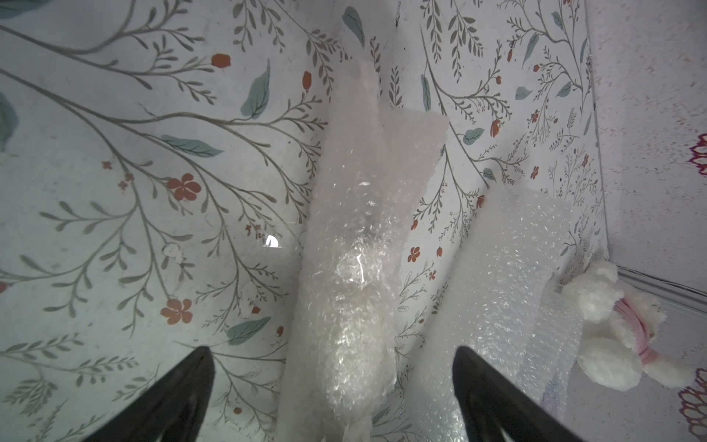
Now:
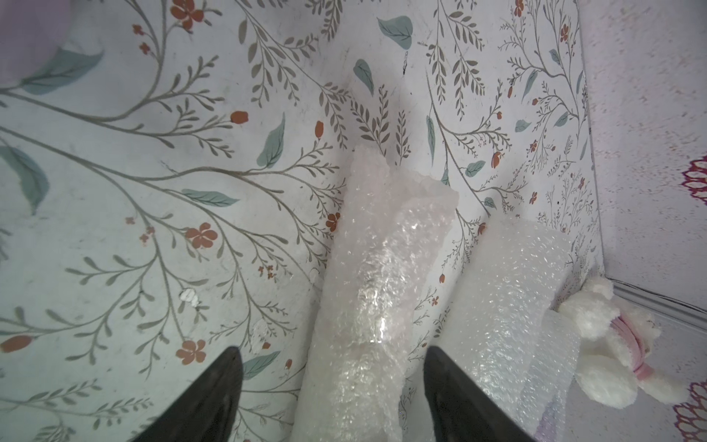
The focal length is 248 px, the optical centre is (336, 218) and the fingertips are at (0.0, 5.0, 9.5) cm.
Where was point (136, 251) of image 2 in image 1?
[114, 198]
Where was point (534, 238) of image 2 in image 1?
[535, 207]
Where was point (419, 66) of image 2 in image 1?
[413, 19]
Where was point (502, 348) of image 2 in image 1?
[500, 320]
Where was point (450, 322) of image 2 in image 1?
[448, 296]
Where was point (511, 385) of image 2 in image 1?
[510, 357]
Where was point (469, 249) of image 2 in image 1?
[468, 222]
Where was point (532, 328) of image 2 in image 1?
[531, 299]
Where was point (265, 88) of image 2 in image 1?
[248, 31]
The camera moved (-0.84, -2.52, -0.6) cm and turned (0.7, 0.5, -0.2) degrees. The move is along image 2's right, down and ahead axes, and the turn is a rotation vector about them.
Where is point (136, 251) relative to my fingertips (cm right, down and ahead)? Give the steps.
Same point in image 1: (114, 198)
Lens distortion: small
Without the rotation = (114, 198) rotated by (-0.7, -0.5, 0.2) degrees = (110, 200)
Shift in y = 200 - 251 = -51 px
Pixels from centre = 200 - 218 = -18 px
Depth = (focal length × move down - pixels from centre × move ahead) / shift = (248 × (-2.52) - (-18) × (-0.6)) / (-51) = (-624.96 - 10.8) / (-51) = -635.76 / (-51) = 12.5 cm
Right of the camera ≈ -10.1 cm
Down from the camera ≈ 1.5 cm
Offset = (right, down, depth) - fingertips = (-10.1, 1.5, 12.5) - (0.0, 5.0, 9.5) = (-10.1, -3.5, 3.0) cm
Is that point where the fingertips would close? no
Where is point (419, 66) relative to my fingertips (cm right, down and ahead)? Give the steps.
Same point in image 1: (413, 19)
Lens distortion: small
Without the rotation = (413, 19) rotated by (-0.7, -0.5, 0.2) degrees = (411, 25)
Shift in y = 25 - 66 = -41 px
Pixels from centre = 25 - 218 = -193 px
Depth = (focal length × move down - pixels from centre × move ahead) / shift = (248 × (-2.52) - (-193) × (-0.6)) / (-41) = (-624.96 - 115.8) / (-41) = -740.76 / (-41) = 18.1 cm
Right of the camera ≈ 6.1 cm
Down from the camera ≈ -10.5 cm
Offset = (right, down, depth) - fingertips = (6.1, -10.5, 18.1) - (0.0, 5.0, 9.5) = (6.1, -15.5, 8.6) cm
Is that point where the fingertips would close? no
